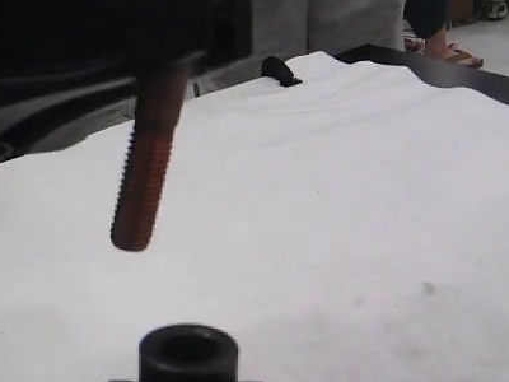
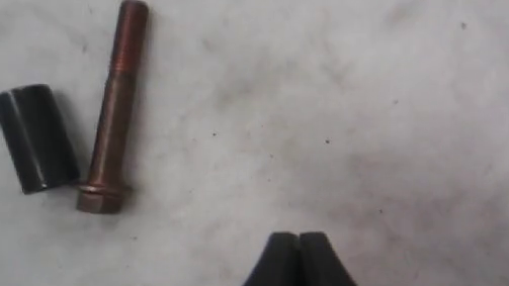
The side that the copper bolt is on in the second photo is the left.
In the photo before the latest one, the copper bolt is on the left.
